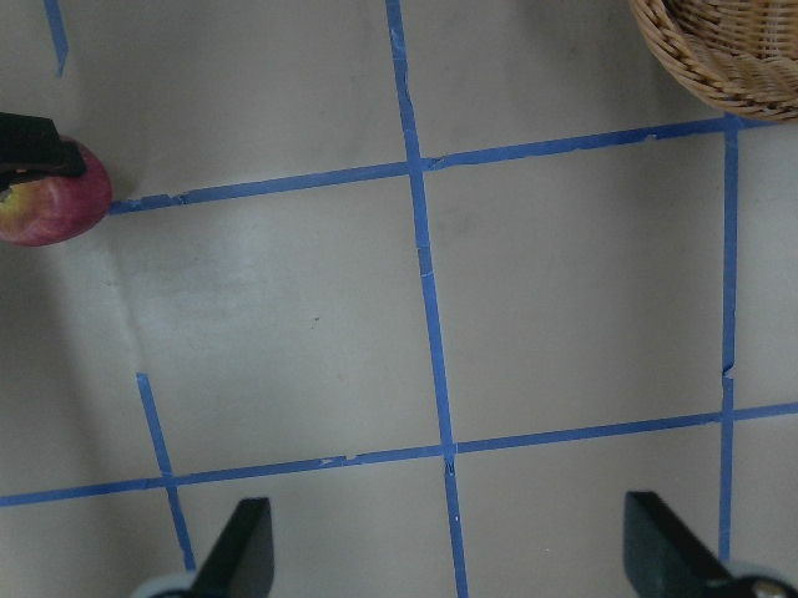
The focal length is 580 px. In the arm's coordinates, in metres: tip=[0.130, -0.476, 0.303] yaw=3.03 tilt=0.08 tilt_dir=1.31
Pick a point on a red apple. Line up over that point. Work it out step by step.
Red apple: pixel (48, 211)
Going straight down, the gripper lands at: (421, 299)
Offset right in the image ≈ -0.248 m
Offset up in the image ≈ 0.077 m
Image right, in the arm's axes = (cos(yaw), sin(yaw)) = (cos(3.03), sin(3.03)) = (-0.994, 0.111)
Image up, in the arm's axes = (-sin(yaw), cos(yaw)) = (-0.111, -0.994)
Move = offset right × image right + offset up × image up = -0.248 × (-0.994, 0.111) + 0.077 × (-0.111, -0.994) = (0.238, -0.104) m
New position = tip + move = (0.130, -0.476) + (0.238, -0.104) = (0.368, -0.580) m
Distance to move = √(0.238² + (-0.104)²) = 0.260 m
Lined up before moving (within 0.02 m)? 0.260 ≥ 0.02, so no
